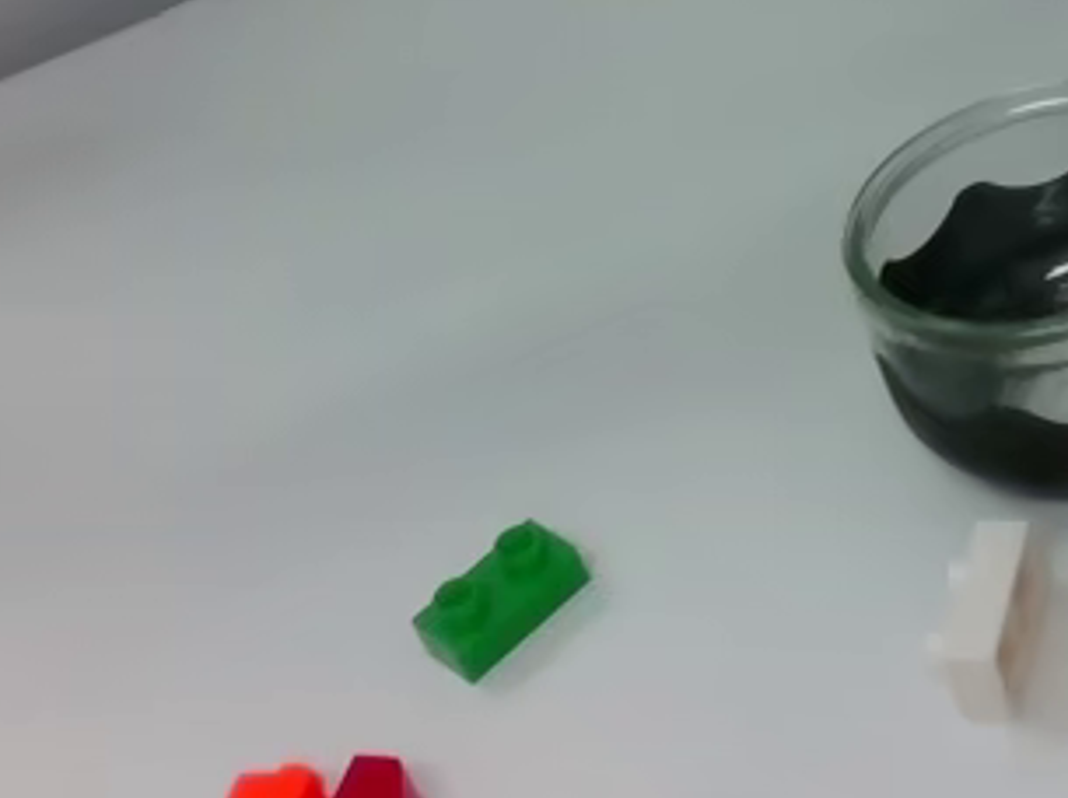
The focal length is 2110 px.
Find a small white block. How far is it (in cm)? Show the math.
Pixel: (978, 652)
Endpoints: (963, 717), (1010, 523)
Apparent size = √((1010 - 963)² + (717 - 523)²) = 200 px
True size ≈ 3.4 cm
Depth = focal length · true size / apparent size = 2110 · 3.4 / 200 = 35.9 cm
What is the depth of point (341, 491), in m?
0.456
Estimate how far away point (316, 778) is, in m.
0.374
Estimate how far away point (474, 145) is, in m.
0.555
